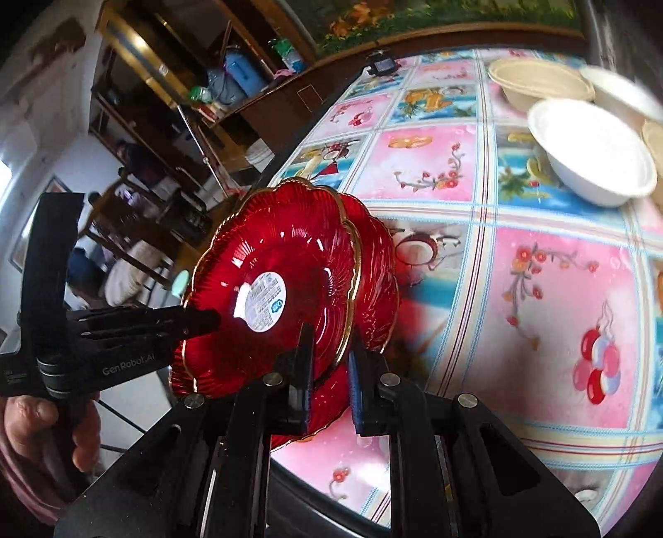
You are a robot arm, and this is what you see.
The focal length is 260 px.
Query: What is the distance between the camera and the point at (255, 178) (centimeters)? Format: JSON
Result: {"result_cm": 209.7}
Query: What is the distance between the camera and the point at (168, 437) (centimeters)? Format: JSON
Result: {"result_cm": 4.9}
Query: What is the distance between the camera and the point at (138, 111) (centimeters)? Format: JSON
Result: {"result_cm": 225.6}
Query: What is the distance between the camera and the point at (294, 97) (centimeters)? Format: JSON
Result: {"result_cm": 121.4}
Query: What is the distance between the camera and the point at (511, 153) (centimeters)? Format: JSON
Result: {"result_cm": 17.5}
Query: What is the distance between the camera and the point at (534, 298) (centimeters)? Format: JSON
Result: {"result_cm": 11.6}
